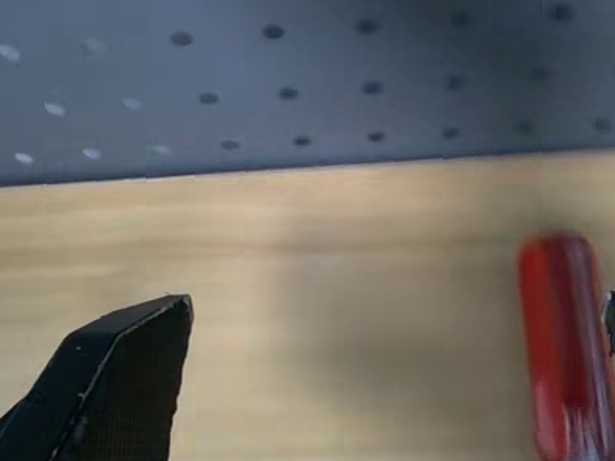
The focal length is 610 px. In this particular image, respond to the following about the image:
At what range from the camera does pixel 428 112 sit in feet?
0.614

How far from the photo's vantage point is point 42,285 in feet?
0.631

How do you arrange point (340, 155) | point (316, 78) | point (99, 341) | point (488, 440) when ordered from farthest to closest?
point (340, 155) > point (316, 78) > point (488, 440) > point (99, 341)

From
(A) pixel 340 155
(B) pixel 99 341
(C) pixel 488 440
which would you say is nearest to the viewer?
(B) pixel 99 341

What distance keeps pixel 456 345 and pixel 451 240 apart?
0.033m

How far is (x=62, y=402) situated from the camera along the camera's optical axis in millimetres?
66

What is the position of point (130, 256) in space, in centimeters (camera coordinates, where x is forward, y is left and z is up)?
(19.2, 5.5, -0.8)

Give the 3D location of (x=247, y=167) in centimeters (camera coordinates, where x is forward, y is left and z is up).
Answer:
(21.4, 2.1, 2.2)

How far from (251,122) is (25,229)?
0.082m

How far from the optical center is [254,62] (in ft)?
0.567

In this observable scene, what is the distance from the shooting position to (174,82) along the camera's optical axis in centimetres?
18.2

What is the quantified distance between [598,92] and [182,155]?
0.439 feet

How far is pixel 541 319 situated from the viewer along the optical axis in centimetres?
15.8

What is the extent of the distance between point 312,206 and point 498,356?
73mm

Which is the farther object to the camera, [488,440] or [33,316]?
[33,316]

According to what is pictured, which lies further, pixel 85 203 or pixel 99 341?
pixel 85 203

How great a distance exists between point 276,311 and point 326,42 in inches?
3.00

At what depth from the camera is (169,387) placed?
0.089 m

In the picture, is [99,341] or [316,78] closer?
[99,341]

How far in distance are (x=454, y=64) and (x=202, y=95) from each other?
7.4 cm

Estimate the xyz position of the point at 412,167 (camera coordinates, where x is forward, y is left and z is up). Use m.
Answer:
(0.194, -0.034, 0.020)

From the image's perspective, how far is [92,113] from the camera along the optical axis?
7.70 inches

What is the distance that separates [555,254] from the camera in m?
0.163
